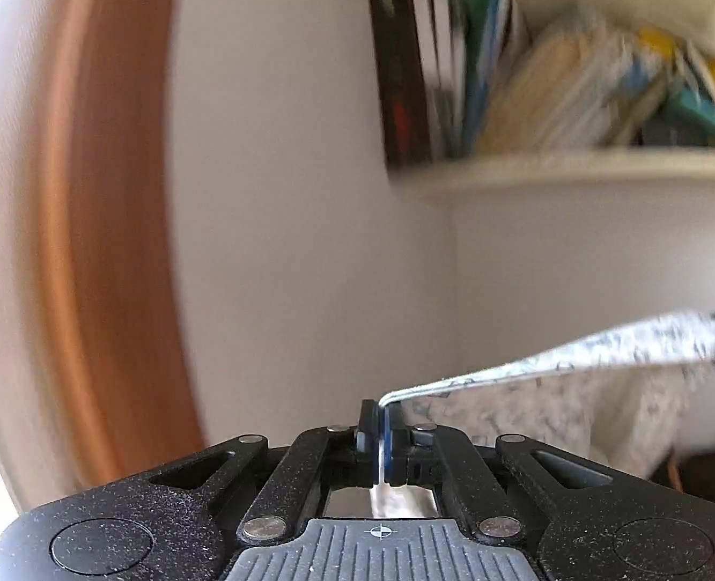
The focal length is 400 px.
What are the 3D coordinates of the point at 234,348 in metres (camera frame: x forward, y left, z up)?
(0.293, 0.094, -0.043)

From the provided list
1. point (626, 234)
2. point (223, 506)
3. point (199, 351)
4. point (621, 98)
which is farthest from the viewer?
point (626, 234)

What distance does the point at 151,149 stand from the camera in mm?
219

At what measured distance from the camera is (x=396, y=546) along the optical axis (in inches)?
2.11

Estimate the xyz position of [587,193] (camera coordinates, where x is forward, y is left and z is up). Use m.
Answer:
(0.610, -0.400, 0.177)

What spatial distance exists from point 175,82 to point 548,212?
62.3 cm

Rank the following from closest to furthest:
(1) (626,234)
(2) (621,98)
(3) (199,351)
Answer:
(3) (199,351) < (2) (621,98) < (1) (626,234)

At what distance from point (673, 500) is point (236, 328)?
0.951 feet

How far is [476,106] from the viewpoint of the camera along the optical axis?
47.2 centimetres

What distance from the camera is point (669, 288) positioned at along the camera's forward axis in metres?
0.548

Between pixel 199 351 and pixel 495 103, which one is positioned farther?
pixel 495 103

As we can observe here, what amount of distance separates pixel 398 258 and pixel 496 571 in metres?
0.480

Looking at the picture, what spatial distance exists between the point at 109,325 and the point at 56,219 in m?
0.068

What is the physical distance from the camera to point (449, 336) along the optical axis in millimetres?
660

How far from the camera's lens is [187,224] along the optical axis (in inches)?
10.14

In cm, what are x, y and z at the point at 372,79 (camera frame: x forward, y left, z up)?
(46.9, -1.6, 27.3)

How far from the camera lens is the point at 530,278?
0.680 meters

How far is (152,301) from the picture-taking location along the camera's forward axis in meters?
0.228

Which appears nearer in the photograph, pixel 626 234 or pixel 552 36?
pixel 552 36

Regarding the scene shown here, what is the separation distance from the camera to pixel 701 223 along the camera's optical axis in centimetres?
50.2

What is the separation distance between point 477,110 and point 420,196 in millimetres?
158

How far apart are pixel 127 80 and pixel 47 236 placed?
0.353 ft
